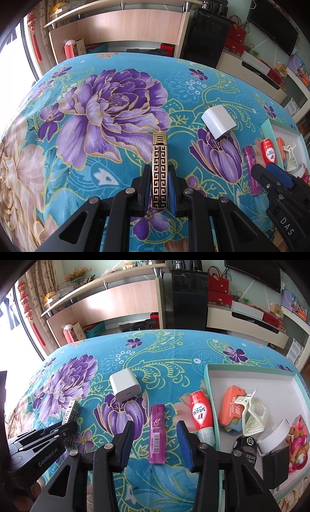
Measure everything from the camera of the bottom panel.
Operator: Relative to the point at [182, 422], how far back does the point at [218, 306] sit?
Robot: 72.3 cm more distance.
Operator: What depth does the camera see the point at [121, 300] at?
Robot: About 97.8 cm.
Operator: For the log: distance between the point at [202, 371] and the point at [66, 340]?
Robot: Straight line: 149.6 cm.
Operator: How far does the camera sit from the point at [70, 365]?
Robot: It's roughly 27.1 cm from the lens.
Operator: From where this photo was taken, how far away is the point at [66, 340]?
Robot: That's 101.3 cm.
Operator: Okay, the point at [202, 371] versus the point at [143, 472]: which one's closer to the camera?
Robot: Pretty sure it's the point at [143, 472].
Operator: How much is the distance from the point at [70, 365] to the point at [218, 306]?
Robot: I get 131.4 cm.
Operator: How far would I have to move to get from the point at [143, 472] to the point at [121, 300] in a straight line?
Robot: Approximately 145.6 cm.
